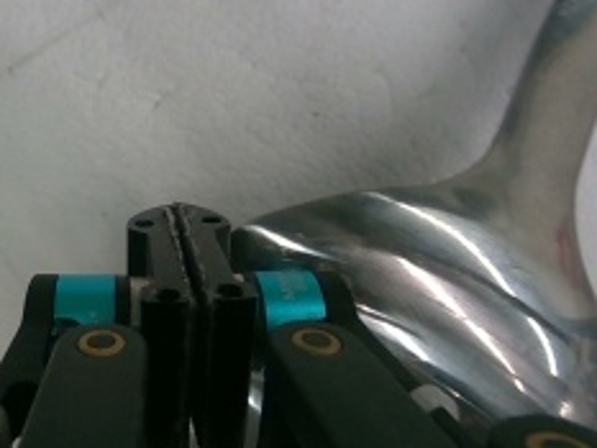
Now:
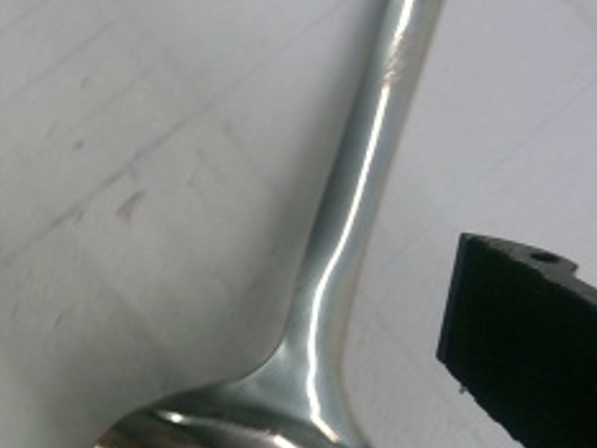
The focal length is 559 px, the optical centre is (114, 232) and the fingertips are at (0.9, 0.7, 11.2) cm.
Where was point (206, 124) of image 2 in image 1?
out of view
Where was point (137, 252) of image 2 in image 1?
[278, 22]
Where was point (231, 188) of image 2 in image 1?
out of view
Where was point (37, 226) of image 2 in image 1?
out of view
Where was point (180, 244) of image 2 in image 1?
[342, 17]
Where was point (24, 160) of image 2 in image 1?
out of view
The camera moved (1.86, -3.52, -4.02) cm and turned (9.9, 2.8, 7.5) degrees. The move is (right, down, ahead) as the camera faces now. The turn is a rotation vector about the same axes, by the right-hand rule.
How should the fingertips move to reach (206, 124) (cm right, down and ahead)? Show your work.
In image 1: out of view, so can't triangulate
Depth ≈ 17.8 cm
Right of the camera = (x − centre x) × depth / focal length = (206 − 114) × 17.8 / 559 = 2.9 cm
Down from the camera = (y − centre y) × depth / focal length = (124 − 232) × 17.8 / 559 = -3.4 cm
Offset = (right, down, depth) − fingertips = (2.9, -3.4, 17.8) − (0.9, 0.7, 11.2) = (2.0, -4.1, 6.6) cm
Would closing now pinch that exact spot? no
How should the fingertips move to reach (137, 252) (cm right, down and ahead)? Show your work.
In image 1: (278, 22)
Lens distortion: small
Without the rotation = (278, 22) rotated by (-9.9, -2.8, -7.5) degrees = (221, 112)
Shift in y = 112 − 252 = -140 px
Pixels from centre = 112 − 232 = -120 px
Depth = (focal length × move down − pixels from centre × move ahead) / shift = (559 × (-3.52) − (-120) × (-4.02)) / (-140) = (-1967.68 − 482.4) / (-140) = -2450.08 / (-140) = 17.5 cm
Right of the camera = (x − centre x) × depth / focal length = (137 − 114) × 17.5 / 559 = 0.7 cm
Down from the camera = (y − centre y) × depth / focal length = (252 − 232) × 17.5 / 559 = 0.6 cm
Offset = (right, down, depth) − fingertips = (0.7, 0.6, 17.5) − (0.9, 0.7, 11.2) = (-0.2, -0.1, 6.3) cm
Would closing now pinch that exact spot? no
